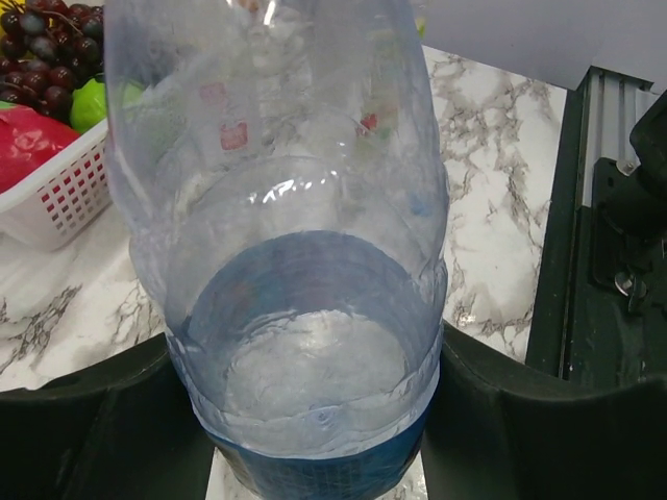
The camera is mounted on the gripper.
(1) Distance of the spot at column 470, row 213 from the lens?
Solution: 0.440 m
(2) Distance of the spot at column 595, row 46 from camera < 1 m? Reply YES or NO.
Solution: YES
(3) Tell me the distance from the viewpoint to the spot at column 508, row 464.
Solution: 0.062 m
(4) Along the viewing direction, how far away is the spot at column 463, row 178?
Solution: 0.470 m
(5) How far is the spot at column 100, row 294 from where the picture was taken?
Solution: 0.349 m
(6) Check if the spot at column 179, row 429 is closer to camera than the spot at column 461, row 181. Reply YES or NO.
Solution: YES
